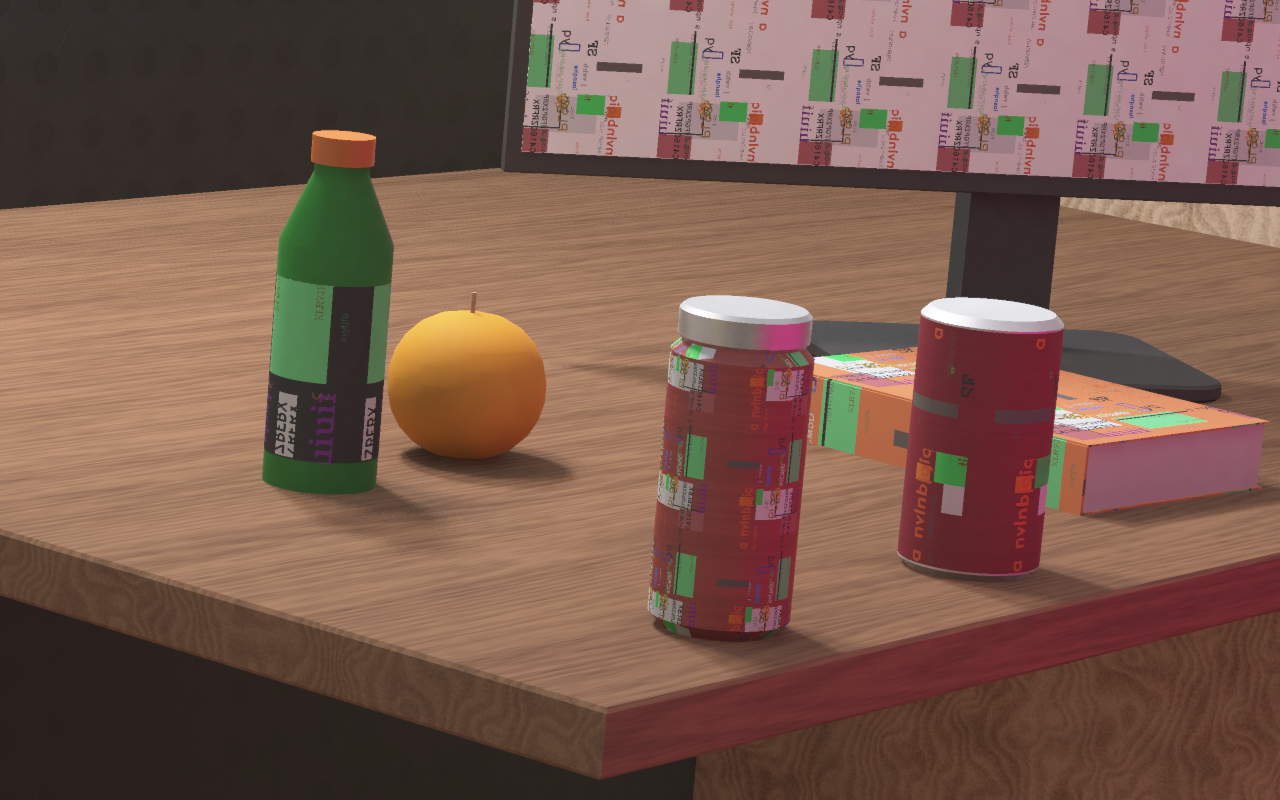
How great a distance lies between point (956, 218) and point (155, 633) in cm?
80.3

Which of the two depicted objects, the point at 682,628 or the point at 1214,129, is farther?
the point at 1214,129

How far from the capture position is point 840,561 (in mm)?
2098

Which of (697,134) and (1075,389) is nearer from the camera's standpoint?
(1075,389)

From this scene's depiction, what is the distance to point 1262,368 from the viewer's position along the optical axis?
2706 mm

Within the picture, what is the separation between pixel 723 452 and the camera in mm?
1906

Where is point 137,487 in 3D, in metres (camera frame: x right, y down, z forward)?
(-0.235, 0.041, 2.124)

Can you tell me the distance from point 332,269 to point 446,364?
111 mm

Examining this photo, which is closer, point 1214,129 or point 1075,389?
point 1075,389

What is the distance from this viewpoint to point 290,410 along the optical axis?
7.022 ft

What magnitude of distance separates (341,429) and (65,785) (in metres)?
0.952

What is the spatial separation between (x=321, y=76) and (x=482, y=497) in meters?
0.975

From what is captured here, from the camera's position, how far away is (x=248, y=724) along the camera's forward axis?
10.364ft

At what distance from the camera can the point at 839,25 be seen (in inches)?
100.51

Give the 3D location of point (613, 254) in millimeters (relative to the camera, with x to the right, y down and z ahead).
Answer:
(-17, -94, 2918)

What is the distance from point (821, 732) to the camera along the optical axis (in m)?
3.497

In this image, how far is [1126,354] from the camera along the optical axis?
2.655 meters
